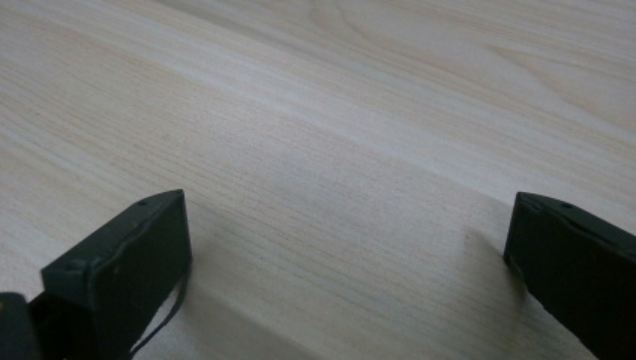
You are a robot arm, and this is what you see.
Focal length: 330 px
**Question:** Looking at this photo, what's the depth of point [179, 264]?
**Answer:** approx. 7.9 centimeters

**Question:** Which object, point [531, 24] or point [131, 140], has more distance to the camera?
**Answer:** point [531, 24]

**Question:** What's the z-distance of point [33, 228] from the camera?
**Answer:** approx. 10.2 centimeters

